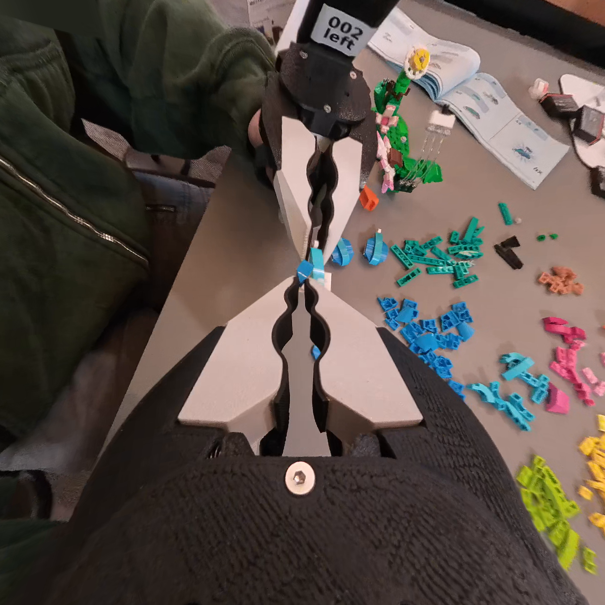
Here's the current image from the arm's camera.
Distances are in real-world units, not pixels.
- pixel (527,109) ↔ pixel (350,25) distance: 441 mm
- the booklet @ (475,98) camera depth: 384 mm
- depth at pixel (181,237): 357 mm
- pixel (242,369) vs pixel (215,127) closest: pixel (242,369)
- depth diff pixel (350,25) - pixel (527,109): -250 mm
